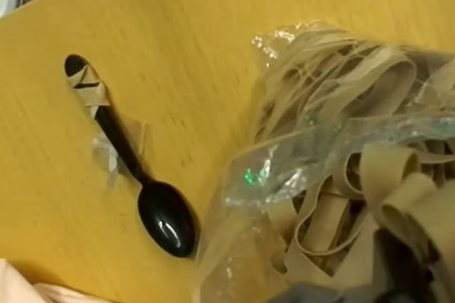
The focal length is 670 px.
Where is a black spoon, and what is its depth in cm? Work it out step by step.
Pixel: (166, 214)
Edge pixels: (84, 59), (187, 256)
Span in pixels = √((187 - 84)² + (256 - 59)²) = 222 px
Physical span ≈ 15.1 cm
Distance = focal length × physical span / span in pixels = 670 × 15.1 / 222 = 45.6 cm
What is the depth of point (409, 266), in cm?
14.8
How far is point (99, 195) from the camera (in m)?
0.487
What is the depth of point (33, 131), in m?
0.480
